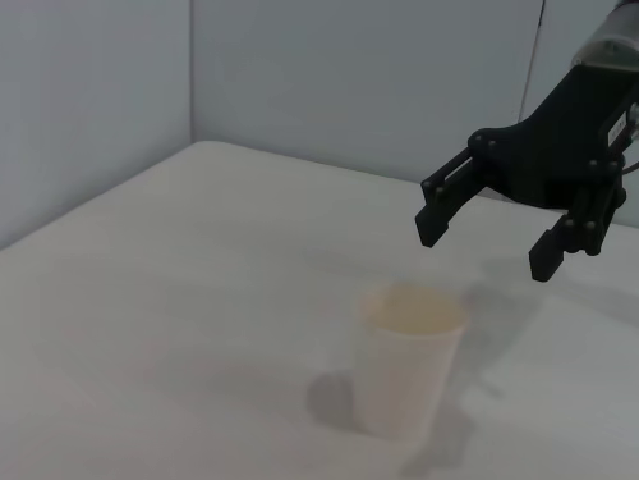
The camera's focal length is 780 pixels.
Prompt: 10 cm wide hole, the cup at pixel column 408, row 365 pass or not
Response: Yes.

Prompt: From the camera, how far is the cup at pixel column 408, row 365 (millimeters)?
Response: 452 mm.

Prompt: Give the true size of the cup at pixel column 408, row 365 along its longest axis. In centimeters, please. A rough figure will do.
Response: 10 cm.

